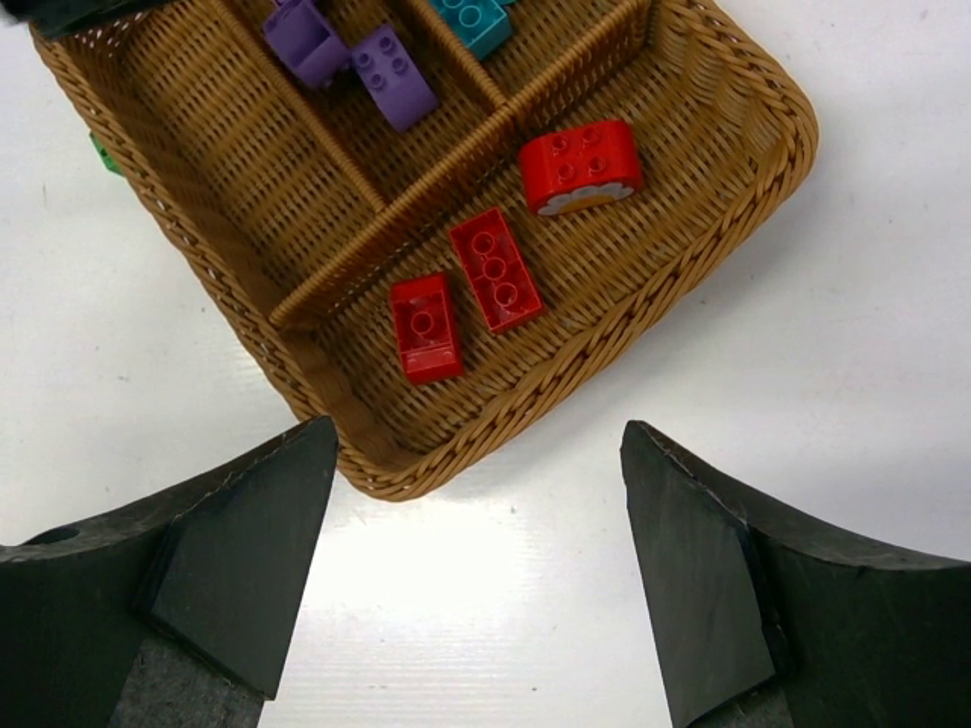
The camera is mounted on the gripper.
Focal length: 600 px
Would a block dropped immediately to the image-right of the red lego @ (578,167) crowd the space between the red lego @ (578,167) and the purple brick @ (392,79)? No.
From the viewpoint of someone standing in front of the camera but facing toward the lens, on which side, right or left, does the red lego @ (578,167) sit relative to the purple brick @ (392,79)? Left.
